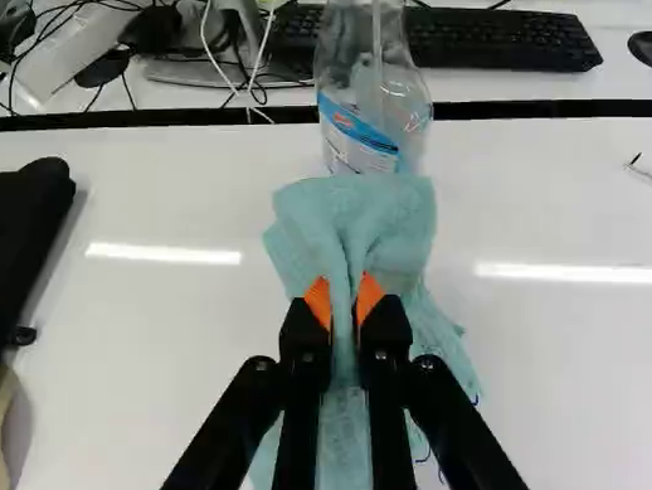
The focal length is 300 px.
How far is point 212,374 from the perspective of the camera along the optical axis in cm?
27.8

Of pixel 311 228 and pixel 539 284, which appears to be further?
pixel 539 284

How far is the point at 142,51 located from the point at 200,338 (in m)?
0.437

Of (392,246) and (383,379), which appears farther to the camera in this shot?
(392,246)

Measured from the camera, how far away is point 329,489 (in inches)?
6.25

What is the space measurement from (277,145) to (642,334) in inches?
16.53

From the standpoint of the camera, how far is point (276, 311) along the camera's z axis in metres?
0.294

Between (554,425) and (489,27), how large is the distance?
46.8cm

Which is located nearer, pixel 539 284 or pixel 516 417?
pixel 516 417

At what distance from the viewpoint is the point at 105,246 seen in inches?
13.62

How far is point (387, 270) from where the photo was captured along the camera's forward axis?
0.543 ft

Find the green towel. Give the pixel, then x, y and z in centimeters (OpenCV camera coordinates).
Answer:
[349,218], at (1.2, -1.4, 15.5)

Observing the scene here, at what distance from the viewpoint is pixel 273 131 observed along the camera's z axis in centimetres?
39.1

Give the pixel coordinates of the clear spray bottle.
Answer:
(368, 62)

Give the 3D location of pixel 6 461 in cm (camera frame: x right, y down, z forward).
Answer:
(-27.7, 18.8, 26.5)

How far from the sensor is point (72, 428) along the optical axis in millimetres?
272

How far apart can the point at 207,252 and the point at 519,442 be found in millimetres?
330

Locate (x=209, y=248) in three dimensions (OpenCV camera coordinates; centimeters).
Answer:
(-12.5, 0.3, 33.0)

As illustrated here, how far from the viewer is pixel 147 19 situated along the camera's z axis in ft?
1.454
